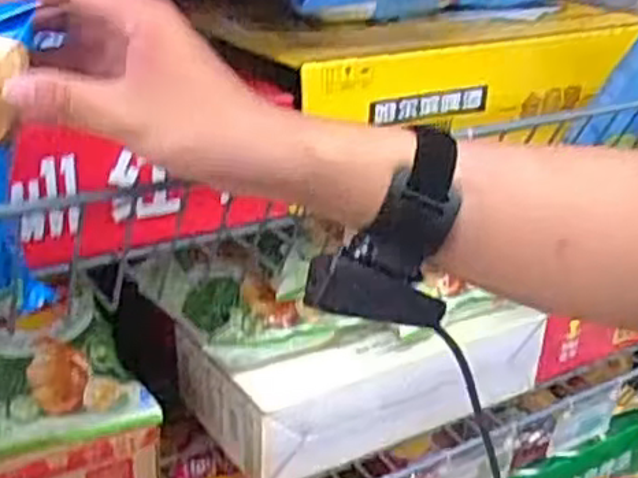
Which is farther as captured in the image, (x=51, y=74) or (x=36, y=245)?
(x=36, y=245)

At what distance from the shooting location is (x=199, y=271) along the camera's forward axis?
0.81 metres

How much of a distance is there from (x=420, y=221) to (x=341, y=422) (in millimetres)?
450

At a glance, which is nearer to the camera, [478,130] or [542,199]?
[542,199]

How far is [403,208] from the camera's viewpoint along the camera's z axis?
41.7 cm

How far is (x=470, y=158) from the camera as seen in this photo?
0.42 m

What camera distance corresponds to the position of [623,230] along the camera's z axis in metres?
0.41

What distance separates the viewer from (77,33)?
1.389 ft

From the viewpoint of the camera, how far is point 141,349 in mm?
1002

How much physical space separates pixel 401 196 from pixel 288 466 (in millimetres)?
460

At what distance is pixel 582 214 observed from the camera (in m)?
0.42

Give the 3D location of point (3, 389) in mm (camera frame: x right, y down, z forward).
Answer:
(-273, 130, 745)

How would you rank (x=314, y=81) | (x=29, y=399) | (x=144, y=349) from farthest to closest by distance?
(x=144, y=349) → (x=29, y=399) → (x=314, y=81)

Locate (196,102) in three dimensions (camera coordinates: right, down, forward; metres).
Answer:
(-0.056, -0.062, 0.400)

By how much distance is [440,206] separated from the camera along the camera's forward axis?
16.35 inches

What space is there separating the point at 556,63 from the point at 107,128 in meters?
0.47

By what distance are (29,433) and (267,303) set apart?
0.24 meters

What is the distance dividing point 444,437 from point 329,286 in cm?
52.3

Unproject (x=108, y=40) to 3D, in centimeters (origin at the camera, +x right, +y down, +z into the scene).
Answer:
(-10.0, -9.4, 41.9)

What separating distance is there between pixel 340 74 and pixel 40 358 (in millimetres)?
359

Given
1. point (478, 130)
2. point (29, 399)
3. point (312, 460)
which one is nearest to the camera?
point (478, 130)

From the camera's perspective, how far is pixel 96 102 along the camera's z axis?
0.40m

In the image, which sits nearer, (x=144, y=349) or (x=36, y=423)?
(x=36, y=423)
